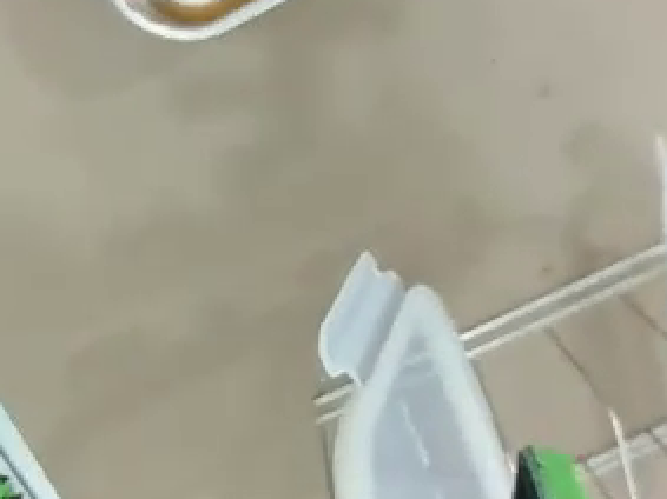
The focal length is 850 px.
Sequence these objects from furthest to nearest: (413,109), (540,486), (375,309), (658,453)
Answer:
(658,453)
(413,109)
(375,309)
(540,486)

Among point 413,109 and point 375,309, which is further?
point 413,109

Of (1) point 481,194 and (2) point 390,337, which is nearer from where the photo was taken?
(2) point 390,337

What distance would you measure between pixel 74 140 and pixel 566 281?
0.764 ft

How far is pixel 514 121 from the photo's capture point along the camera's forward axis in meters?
0.372

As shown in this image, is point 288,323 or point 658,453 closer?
point 288,323

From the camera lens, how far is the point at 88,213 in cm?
37.0

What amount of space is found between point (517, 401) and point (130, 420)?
0.187m

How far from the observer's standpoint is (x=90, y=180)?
1.202ft

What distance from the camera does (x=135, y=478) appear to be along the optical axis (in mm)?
405

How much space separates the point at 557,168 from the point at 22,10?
9.67 inches

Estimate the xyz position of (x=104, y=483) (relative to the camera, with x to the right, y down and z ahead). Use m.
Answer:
(-0.113, 0.117, 0.406)

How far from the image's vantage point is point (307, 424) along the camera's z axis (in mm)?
403

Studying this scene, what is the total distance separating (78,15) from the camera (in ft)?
1.137

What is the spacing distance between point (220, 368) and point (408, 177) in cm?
12.3

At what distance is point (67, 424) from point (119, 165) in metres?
0.131

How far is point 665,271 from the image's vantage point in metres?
0.392

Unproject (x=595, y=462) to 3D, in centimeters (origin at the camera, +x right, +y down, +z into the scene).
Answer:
(13.5, 10.7, 41.6)

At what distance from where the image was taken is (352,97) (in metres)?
0.364

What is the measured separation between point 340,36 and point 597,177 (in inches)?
5.22

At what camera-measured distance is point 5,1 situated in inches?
13.48

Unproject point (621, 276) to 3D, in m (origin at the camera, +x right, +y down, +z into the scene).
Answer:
(0.137, 0.012, 0.392)

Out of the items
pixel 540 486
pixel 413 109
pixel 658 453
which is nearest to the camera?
pixel 540 486
